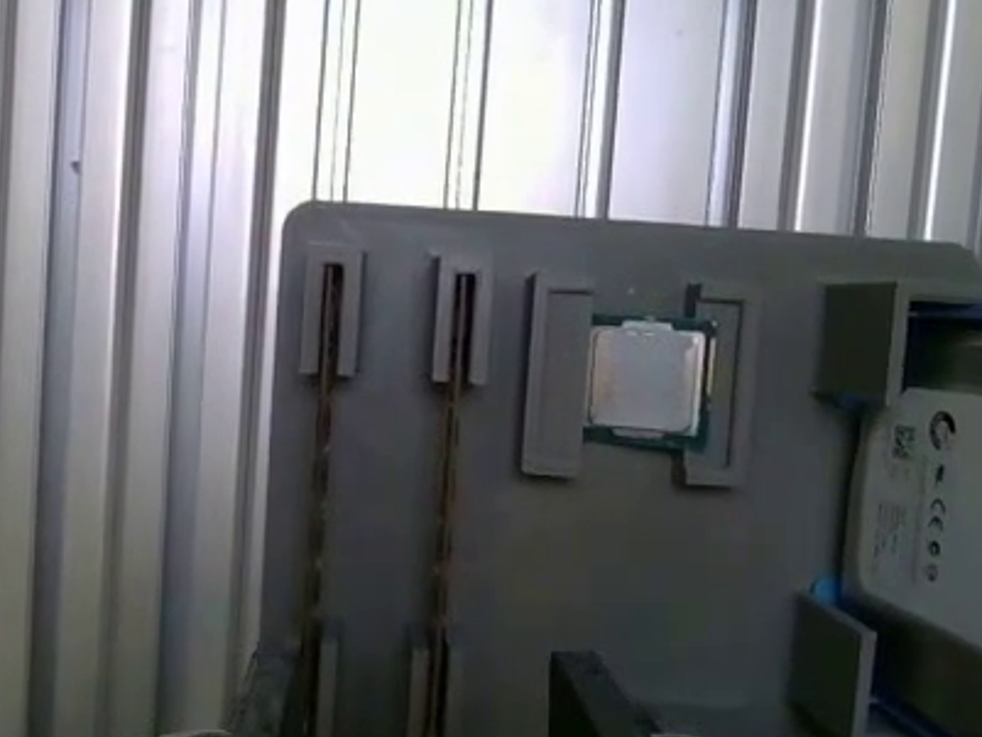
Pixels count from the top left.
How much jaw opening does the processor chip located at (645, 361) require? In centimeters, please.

The processor chip located at (645, 361): about 3.2 cm.

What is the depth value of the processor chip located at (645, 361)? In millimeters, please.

About 273 mm from the camera.

